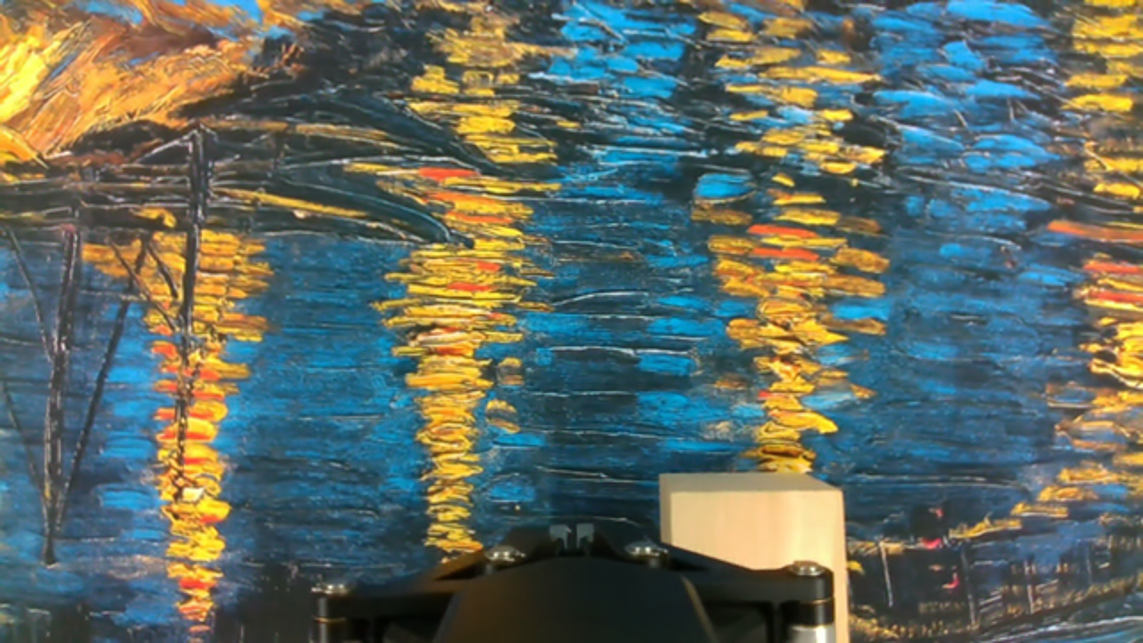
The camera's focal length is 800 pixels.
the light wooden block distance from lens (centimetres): 28
